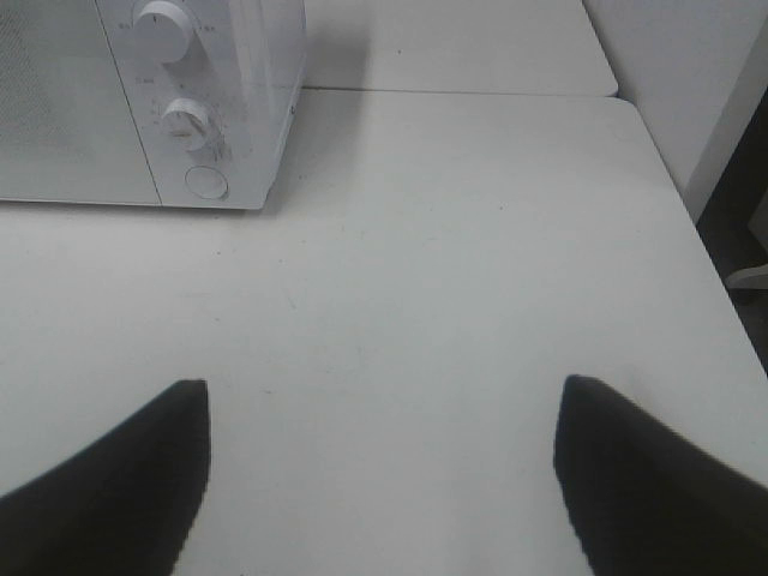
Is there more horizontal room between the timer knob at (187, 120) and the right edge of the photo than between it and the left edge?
yes
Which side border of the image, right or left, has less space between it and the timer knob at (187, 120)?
left
